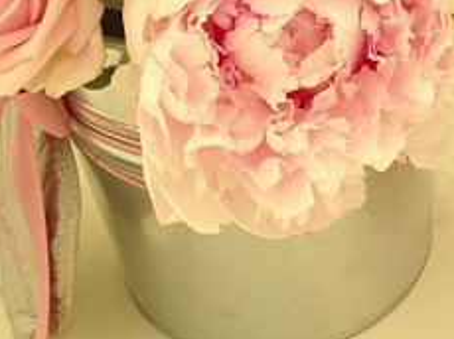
Operator: quick check: the galvanised metal bucket vase or the pink peony located at 287,64 closer to cam? Answer in a sentence.
Robot: That's the pink peony.
